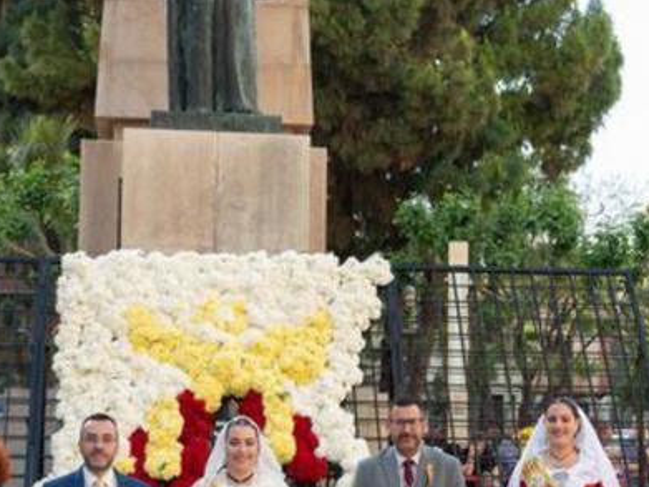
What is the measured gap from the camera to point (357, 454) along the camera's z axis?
768 cm

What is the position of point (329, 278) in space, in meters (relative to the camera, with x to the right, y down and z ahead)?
(0.02, 0.19, 8.13)

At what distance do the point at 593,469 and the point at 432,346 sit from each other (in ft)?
12.9

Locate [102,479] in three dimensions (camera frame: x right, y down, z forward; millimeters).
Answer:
(-976, 1033, 6500)

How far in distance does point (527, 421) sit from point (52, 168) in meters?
16.8

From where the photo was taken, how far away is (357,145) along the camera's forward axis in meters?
22.5

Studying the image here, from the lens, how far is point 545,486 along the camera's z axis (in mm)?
6674

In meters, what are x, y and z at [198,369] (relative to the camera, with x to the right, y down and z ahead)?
(-0.65, 0.65, 7.71)

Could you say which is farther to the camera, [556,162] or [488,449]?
[556,162]

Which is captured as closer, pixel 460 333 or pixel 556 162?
pixel 460 333

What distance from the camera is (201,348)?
7785 mm

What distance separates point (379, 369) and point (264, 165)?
137cm

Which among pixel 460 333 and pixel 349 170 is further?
pixel 349 170

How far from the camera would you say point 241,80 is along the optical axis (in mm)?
8946

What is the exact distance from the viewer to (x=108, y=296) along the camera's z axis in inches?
311

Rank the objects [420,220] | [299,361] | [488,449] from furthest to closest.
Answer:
[420,220] → [488,449] → [299,361]

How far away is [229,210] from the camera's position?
873 centimetres

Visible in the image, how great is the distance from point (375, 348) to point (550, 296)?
3.65 ft

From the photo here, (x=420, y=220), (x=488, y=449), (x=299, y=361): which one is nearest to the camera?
(x=299, y=361)

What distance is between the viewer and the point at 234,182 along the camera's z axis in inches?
345

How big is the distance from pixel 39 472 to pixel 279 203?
2.19m

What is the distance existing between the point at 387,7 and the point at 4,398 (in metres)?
13.7

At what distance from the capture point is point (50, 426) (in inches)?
323
